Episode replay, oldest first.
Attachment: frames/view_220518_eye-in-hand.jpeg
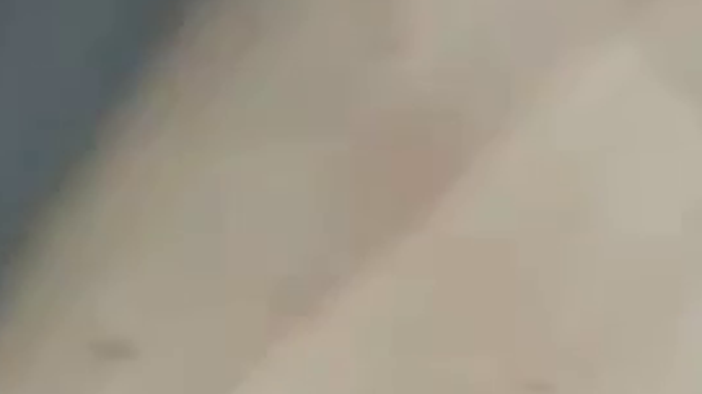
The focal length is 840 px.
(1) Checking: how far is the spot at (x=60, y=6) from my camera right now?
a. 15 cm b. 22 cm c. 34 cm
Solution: b
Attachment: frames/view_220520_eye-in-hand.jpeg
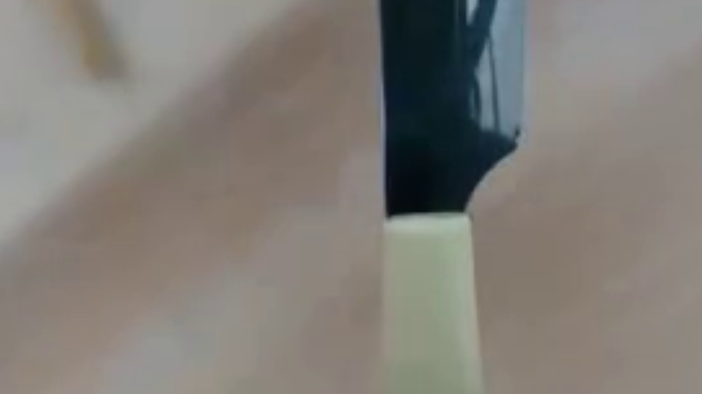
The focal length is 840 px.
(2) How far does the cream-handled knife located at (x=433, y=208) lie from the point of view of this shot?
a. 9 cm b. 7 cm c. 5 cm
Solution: a
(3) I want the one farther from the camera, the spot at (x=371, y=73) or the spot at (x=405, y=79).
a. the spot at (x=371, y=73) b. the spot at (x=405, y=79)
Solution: a
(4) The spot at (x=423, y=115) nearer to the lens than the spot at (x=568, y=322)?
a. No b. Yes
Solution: b
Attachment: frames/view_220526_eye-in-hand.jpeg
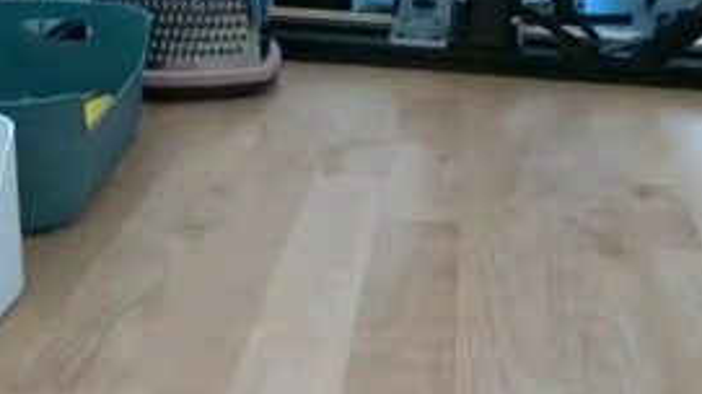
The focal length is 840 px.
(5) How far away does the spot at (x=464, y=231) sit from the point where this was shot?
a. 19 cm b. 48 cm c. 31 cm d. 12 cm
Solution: b
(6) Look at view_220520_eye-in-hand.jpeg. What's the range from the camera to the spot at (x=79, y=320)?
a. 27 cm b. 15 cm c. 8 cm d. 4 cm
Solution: b
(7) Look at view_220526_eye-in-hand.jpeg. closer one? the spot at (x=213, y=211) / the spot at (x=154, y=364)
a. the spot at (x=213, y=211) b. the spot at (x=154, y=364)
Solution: b
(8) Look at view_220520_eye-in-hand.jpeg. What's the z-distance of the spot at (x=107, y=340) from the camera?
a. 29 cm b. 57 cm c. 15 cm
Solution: c
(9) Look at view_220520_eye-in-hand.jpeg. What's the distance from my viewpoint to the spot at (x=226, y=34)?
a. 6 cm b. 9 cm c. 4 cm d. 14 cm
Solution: d
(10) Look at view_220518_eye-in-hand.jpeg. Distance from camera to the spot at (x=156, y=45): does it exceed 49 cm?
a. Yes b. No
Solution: b
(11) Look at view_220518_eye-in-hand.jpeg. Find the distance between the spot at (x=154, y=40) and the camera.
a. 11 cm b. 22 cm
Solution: b
